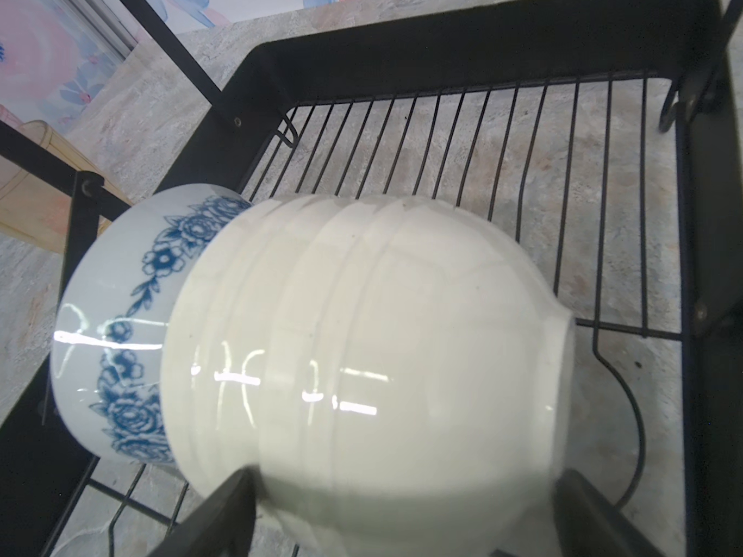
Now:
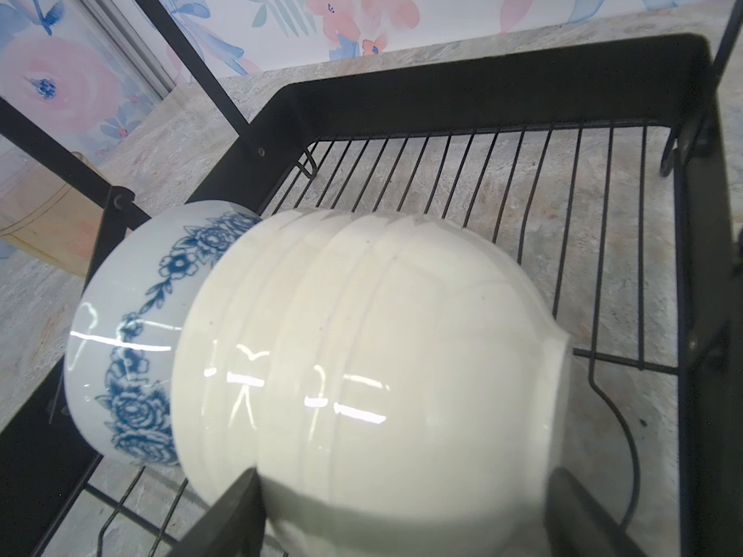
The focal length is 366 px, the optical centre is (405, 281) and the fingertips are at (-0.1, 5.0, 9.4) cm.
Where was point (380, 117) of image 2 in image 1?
[363, 78]
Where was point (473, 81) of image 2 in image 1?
[462, 35]
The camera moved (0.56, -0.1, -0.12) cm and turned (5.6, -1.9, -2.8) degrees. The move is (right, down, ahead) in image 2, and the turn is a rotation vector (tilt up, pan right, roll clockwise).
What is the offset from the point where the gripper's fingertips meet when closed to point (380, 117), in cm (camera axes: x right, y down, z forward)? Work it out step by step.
Match in image 1: (363, 78)
Lens distortion: small
Without the rotation = (363, 78) rotated by (-5.6, 1.9, 2.8) degrees = (386, 122)
Shift in x = 386 - 380 = 6 px, too small to triangulate
Estimated depth ≈ 28.9 cm
Right of the camera ≈ -1.9 cm
Down from the camera ≈ -12.2 cm
Offset = (right, down, depth) - fingertips = (-1.9, -12.2, 28.9) - (-0.1, 5.0, 9.4) = (-1.8, -17.2, 19.5) cm
Between the fingers? no
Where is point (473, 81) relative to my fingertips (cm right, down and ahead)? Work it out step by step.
Match in image 1: (462, 35)
Lens distortion: small, but non-square pixels can throw off triangulation
Estimated depth ≈ 23.5 cm
Right of the camera ≈ 4.4 cm
Down from the camera ≈ -12.1 cm
Offset = (right, down, depth) - fingertips = (4.4, -12.1, 23.5) - (-0.1, 5.0, 9.4) = (4.5, -17.1, 14.1) cm
Between the fingers? no
